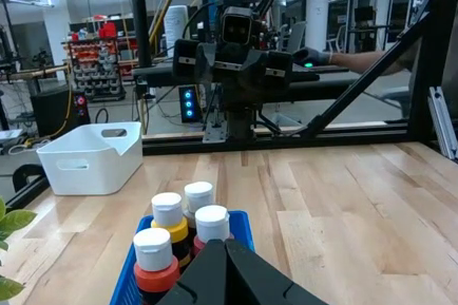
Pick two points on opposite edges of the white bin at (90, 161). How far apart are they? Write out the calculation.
Physical span: about 18.6 cm
Opposite edges: (42, 163), (141, 156)
Apparent span = sqrt((141 - 42)^2 + (163 - 156)^2) = 99 px
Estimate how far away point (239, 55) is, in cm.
55.3
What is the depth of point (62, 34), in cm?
466.4
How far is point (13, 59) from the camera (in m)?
4.176
